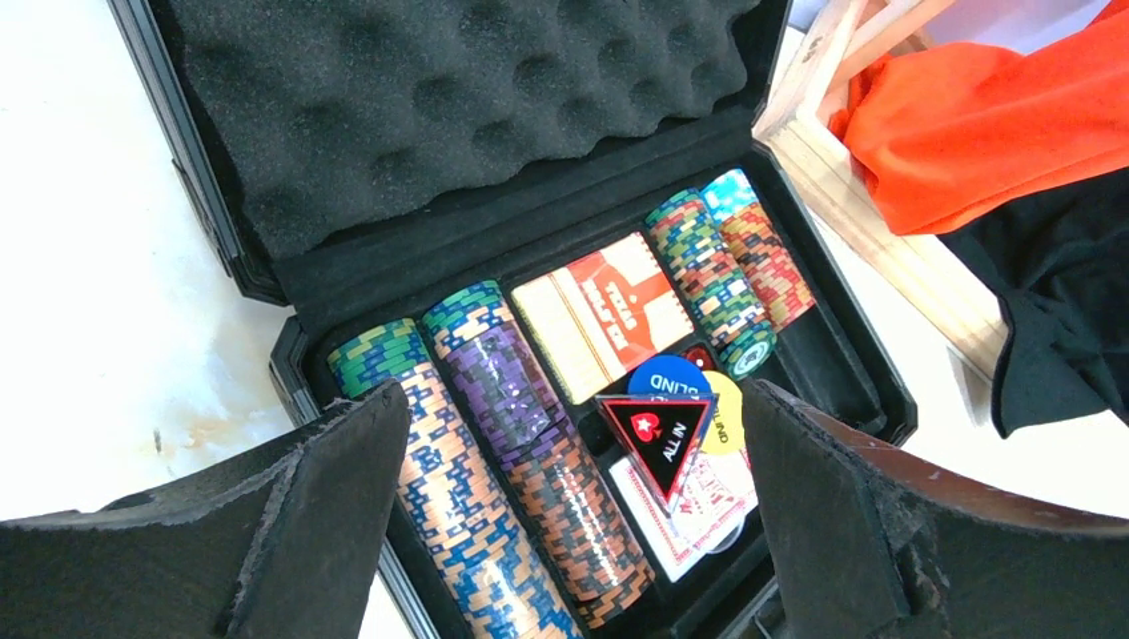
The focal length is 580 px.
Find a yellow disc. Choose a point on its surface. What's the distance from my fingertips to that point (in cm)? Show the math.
Where the fingertips would meet: pixel (573, 394), depth ≈ 14.9 cm
Yellow disc: pixel (723, 442), depth ≈ 31.6 cm
Ahead = object depth − fingertip depth = 31.6 − 14.9 = 16.7 cm
Right of the fingertips ≈ 8.2 cm
Down from the fingertips ≈ 4.8 cm
Distance = √(ahead² + right² + down²) = √(16.7² + 8.2² + 4.8²) = 19.2 cm
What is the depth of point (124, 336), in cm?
23.2
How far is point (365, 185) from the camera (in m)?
0.23
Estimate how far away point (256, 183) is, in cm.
18.8
